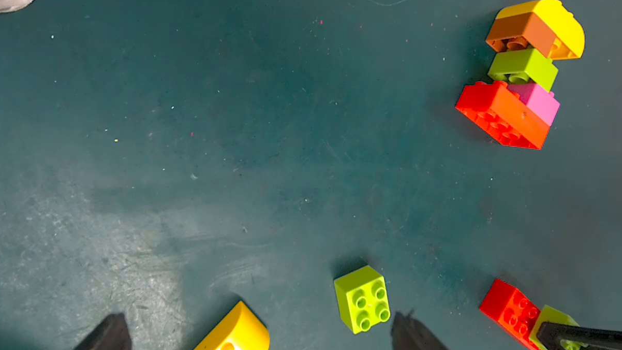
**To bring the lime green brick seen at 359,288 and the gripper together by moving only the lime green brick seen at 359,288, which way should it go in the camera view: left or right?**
left

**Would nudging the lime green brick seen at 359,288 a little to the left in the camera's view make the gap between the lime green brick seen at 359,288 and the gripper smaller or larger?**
smaller

